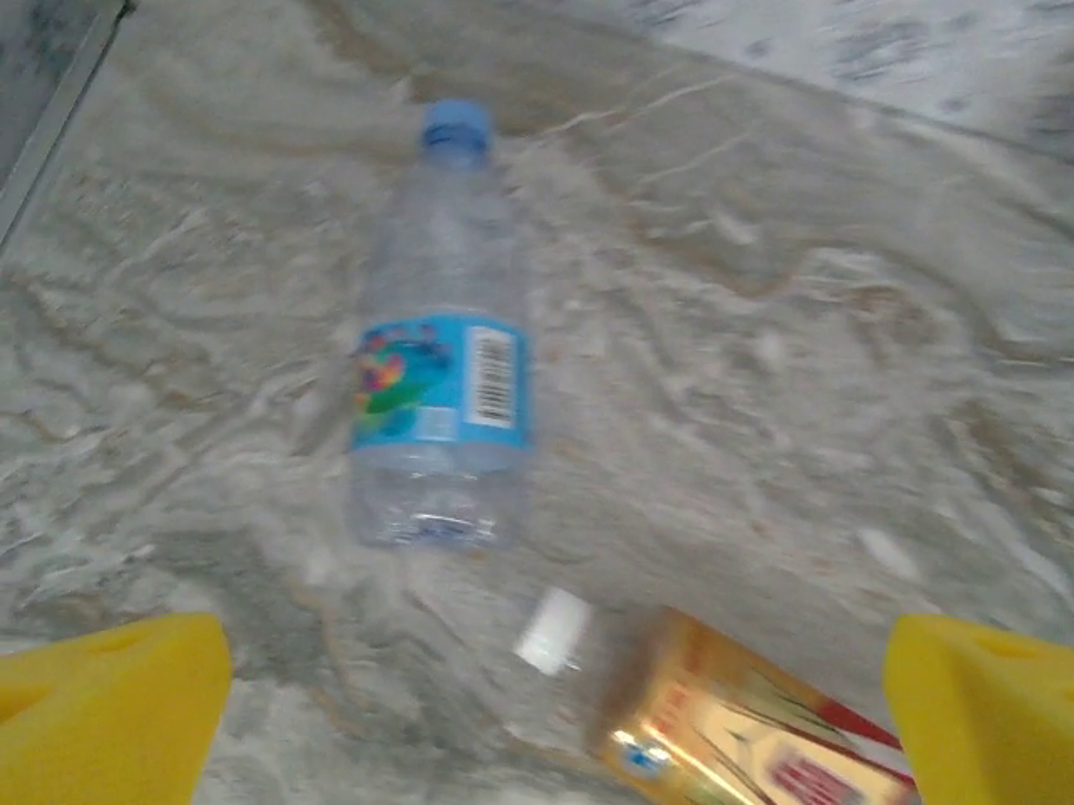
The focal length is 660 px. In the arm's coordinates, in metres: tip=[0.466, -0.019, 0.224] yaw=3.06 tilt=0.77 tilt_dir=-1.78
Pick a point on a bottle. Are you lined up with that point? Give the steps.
Bottle: at (442, 403)
Where the gripper would land if lowered straight down: (497, 627)
Gap right in the picture ≈ -0.025 m
Gap up in the picture ≈ 0.076 m
Picture right, in the arm's axes = (cos(yaw), sin(yaw)) = (cos(3.06), sin(3.06)) = (-0.997, 0.082)
Picture up, in the arm's axes = (-sin(yaw), cos(yaw)) = (-0.082, -0.997)
Move = gap right * picture right + gap up * picture up = -0.025 * (-0.997, 0.082) + 0.076 * (-0.082, -0.997) = (0.019, -0.078) m
New position = tip + move = (0.466, -0.019) + (0.019, -0.078) = (0.485, -0.097) m
Distance to move = sqrt(0.019^2 + (-0.078)^2) = 0.080 m
Lined up (within 0.02 m)? 0.080 >= 0.02, so no
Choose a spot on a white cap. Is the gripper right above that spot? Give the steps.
White cap: at (546, 644)
Where the gripper would land if lowered straight down: (497, 627)
Gap right in the picture ≈ 0.020 m
Gap up in the picture ≈ -0.006 m
Picture right, in the arm's axes = (cos(yaw), sin(yaw)) = (cos(3.06), sin(3.06)) = (-0.997, 0.082)
Picture up, in the arm's axes = (-sin(yaw), cos(yaw)) = (-0.082, -0.997)
Move = gap right * picture right + gap up * picture up = 0.020 * (-0.997, 0.082) + (-0.006) * (-0.082, -0.997) = (-0.019, 0.008) m
New position = tip + move = (0.466, -0.019) + (-0.019, 0.008) = (0.447, -0.011) m
Distance to move = sqrt((-0.019)^2 + 0.008^2) = 0.021 m
Lined up (within 0.02 m)? 0.021 >= 0.02, so no
